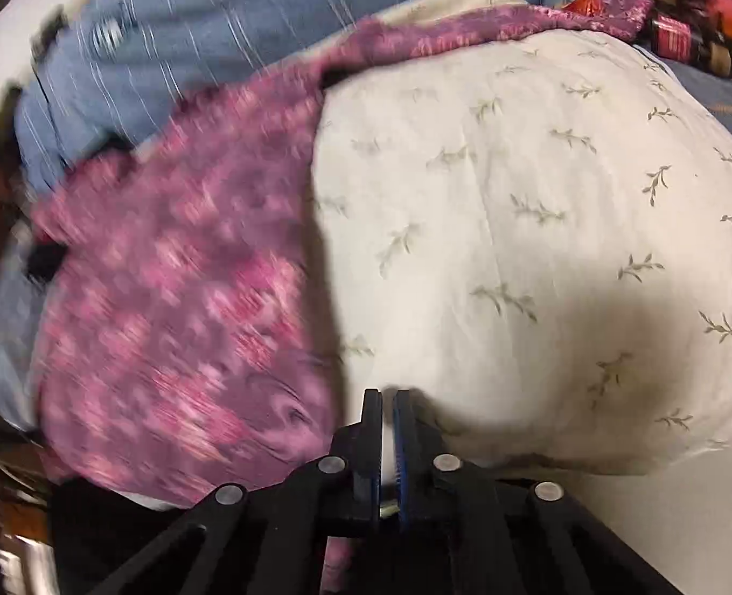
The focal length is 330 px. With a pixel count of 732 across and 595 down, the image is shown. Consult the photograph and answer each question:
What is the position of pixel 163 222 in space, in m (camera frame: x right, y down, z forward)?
(-0.176, -0.066, 0.245)

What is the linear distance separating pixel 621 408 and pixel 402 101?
21.4 centimetres

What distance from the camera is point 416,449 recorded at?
0.09m

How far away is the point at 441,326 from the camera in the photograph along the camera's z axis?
126 millimetres

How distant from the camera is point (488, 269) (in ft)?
0.42

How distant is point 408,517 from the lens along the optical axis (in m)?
0.06

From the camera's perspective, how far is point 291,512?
6.2 cm

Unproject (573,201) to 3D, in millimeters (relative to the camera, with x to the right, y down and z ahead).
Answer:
(92, -44, 124)

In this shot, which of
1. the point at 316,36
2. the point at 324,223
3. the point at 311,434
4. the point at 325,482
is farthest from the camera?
the point at 316,36

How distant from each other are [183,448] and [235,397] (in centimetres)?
5.7

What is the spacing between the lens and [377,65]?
23.7 centimetres

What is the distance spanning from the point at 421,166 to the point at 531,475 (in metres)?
0.15

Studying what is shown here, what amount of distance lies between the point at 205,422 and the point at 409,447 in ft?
0.39

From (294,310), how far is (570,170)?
0.480ft

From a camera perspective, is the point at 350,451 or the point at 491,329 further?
the point at 491,329

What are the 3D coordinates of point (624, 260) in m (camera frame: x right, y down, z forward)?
(0.106, -0.017, 0.106)

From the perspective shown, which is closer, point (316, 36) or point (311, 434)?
point (311, 434)

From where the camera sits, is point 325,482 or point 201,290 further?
point 201,290

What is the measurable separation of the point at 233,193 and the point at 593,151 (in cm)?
21.9

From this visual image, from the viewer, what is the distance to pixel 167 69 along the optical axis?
1.180 feet

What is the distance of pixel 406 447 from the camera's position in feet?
0.29

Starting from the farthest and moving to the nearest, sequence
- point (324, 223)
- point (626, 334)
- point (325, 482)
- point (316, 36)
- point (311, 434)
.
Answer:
1. point (316, 36)
2. point (324, 223)
3. point (311, 434)
4. point (626, 334)
5. point (325, 482)

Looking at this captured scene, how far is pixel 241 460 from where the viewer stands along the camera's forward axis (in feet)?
0.46
